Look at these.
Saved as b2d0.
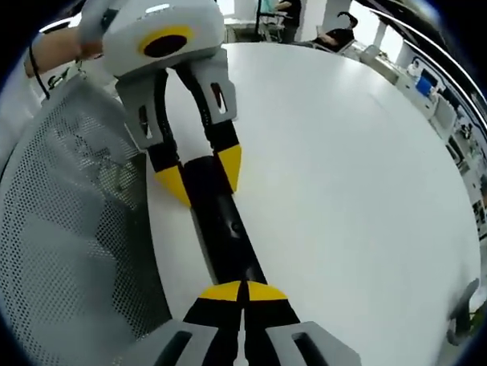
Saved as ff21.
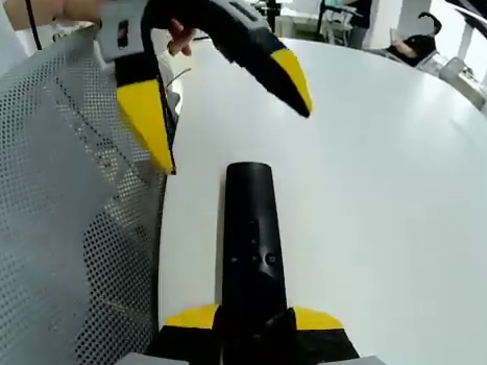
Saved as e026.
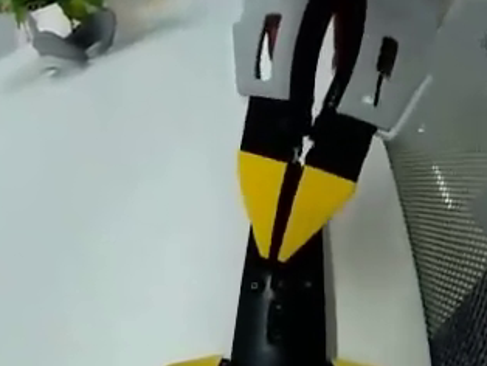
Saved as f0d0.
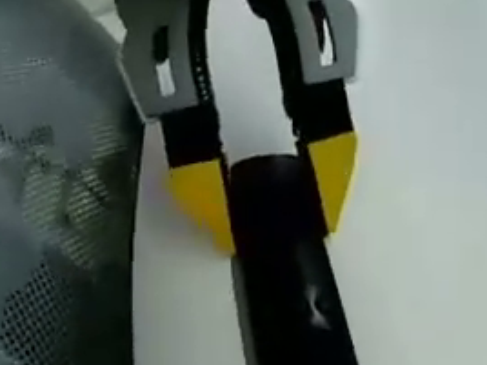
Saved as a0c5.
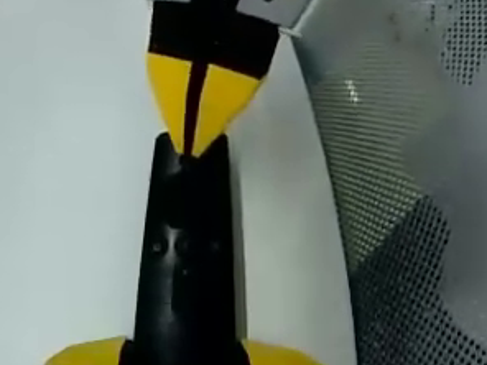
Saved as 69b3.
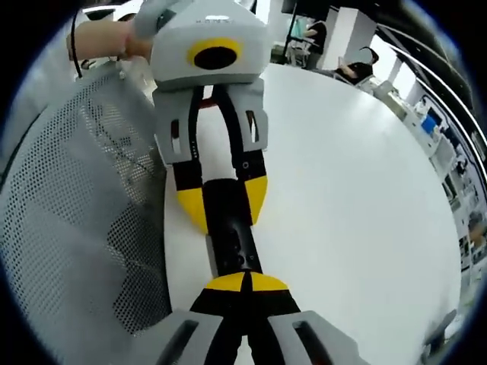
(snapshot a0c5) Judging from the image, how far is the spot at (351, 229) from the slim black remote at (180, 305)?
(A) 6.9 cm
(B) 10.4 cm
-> B
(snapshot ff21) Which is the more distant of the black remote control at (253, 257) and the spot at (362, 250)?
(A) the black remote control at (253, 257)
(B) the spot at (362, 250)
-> B
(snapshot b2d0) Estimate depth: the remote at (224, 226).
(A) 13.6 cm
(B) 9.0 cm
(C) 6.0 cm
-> A
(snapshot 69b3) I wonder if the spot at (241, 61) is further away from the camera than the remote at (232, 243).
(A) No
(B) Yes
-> A
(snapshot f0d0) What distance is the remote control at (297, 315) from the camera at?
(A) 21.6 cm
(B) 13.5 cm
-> B
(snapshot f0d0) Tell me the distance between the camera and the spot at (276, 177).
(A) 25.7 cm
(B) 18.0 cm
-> B
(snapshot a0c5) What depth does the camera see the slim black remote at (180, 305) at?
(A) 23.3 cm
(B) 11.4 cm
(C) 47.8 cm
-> B
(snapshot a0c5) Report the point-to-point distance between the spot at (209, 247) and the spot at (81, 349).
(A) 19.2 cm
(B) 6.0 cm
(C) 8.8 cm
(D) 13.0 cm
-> B
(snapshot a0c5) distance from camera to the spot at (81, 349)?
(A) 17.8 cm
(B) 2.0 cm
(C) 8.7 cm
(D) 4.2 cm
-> C
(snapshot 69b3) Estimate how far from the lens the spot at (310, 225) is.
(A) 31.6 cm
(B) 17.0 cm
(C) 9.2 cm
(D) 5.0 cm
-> B
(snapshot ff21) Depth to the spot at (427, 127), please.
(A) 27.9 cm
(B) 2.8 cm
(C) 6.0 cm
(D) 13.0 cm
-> A
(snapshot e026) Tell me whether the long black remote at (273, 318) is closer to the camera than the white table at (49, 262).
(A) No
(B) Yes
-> B
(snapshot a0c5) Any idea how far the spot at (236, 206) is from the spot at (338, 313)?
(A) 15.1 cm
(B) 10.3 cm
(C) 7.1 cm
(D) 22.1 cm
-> C
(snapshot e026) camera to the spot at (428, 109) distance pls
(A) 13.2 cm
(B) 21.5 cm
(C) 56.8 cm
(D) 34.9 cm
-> B
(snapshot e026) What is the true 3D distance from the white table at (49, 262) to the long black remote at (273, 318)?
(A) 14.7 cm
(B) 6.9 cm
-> A
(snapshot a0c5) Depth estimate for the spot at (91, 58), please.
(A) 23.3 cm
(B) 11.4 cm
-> A
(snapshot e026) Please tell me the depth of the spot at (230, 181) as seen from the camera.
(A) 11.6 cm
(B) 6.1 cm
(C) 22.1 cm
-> C
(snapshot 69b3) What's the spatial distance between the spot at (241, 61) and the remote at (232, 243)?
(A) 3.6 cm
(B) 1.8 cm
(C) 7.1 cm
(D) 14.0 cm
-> D
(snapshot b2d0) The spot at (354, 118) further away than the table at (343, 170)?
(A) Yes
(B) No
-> A
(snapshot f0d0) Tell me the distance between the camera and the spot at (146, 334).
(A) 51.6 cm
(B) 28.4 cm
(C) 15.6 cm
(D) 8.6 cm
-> C
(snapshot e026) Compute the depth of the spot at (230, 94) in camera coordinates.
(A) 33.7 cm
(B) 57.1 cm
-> A
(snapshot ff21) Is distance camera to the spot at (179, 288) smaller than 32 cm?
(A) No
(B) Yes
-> B
